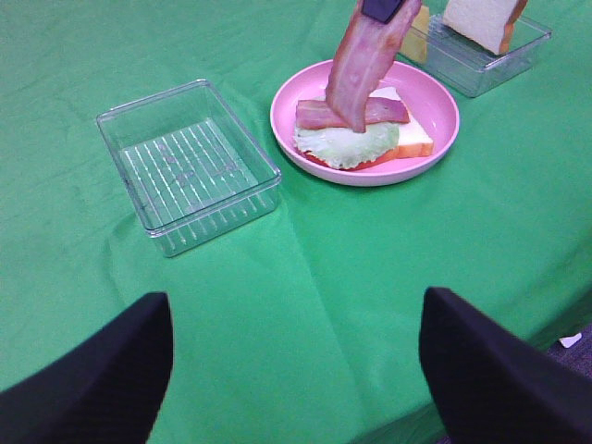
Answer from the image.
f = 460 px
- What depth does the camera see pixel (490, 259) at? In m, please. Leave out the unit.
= 0.418
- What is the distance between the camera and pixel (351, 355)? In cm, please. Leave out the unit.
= 36.4
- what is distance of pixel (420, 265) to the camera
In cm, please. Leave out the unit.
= 41.7
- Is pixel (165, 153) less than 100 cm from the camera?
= yes
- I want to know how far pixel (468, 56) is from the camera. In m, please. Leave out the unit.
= 0.630
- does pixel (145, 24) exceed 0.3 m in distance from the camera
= yes
